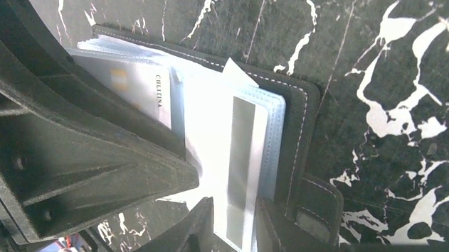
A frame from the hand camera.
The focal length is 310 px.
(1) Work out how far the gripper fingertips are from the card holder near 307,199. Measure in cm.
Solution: Approx. 3.5 cm.
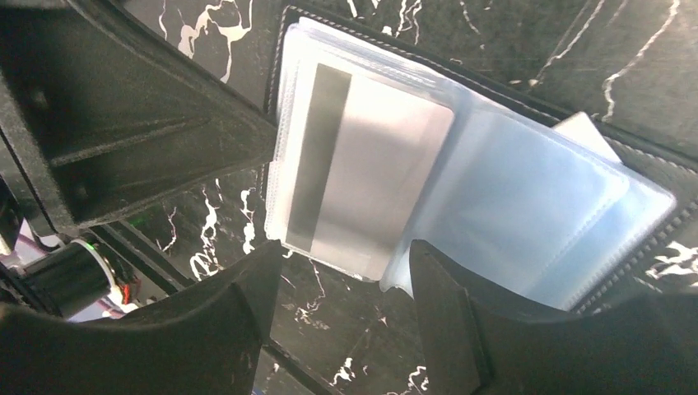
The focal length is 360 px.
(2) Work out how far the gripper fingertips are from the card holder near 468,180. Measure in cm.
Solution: Approx. 5.6 cm.
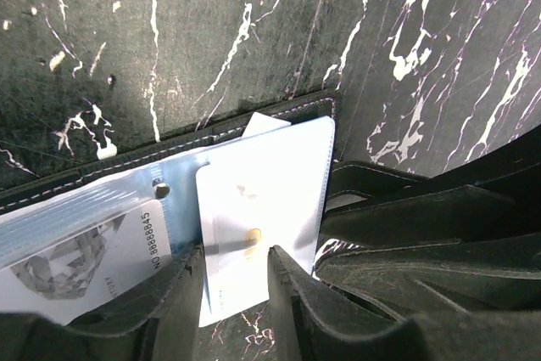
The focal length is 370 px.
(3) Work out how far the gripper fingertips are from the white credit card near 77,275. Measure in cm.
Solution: Approx. 6.2 cm.
